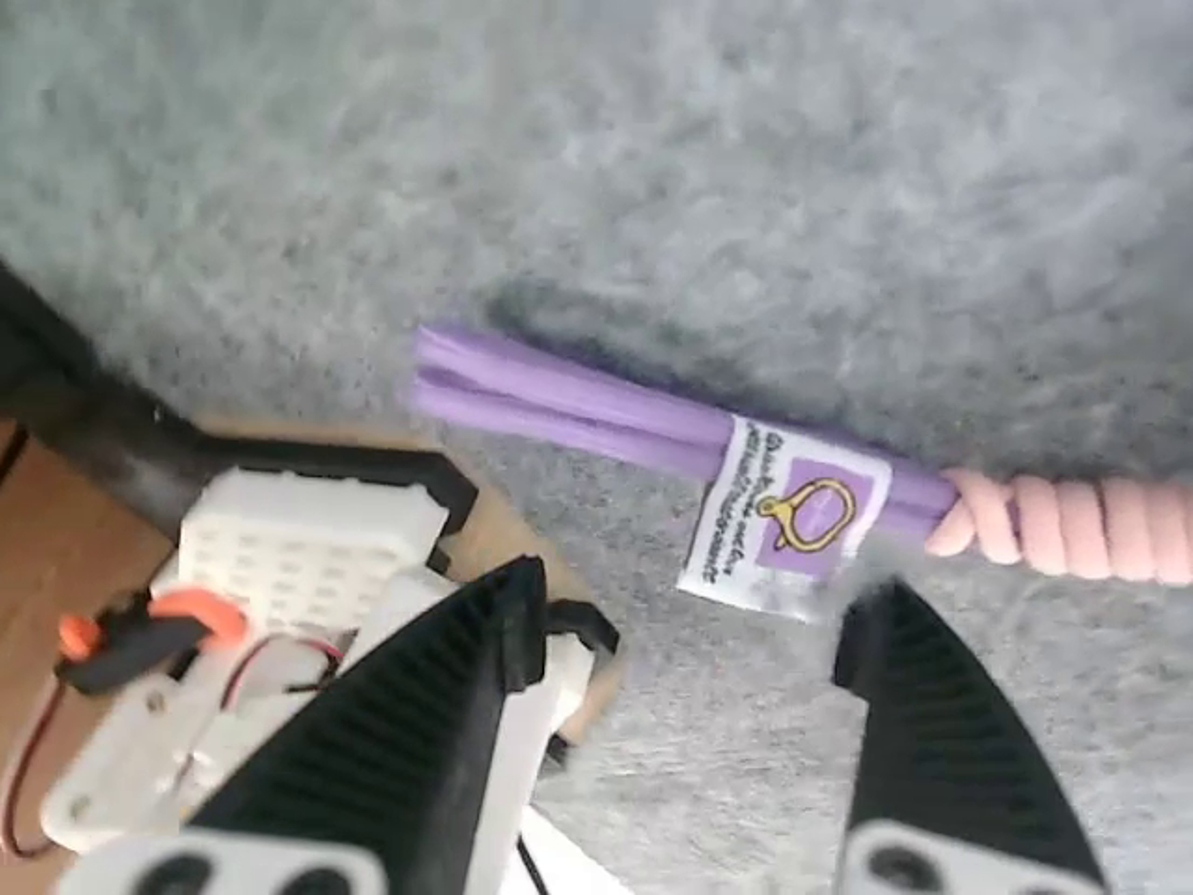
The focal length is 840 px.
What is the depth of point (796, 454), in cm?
13.6
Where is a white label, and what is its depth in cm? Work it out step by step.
Location: (793, 504)
Opposite edges: (704, 499), (856, 547)
Apparent size = sqrt((856 - 704)**2 + (547 - 499)**2) = 159 px
Real size ~ 2.7 cm
Depth = focal length * real size / apparent size = 840 * 2.7 / 159 = 14.3 cm
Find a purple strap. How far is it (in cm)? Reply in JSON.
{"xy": [478, 381], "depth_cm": 13.9}
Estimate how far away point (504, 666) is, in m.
0.12
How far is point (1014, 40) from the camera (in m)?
0.10
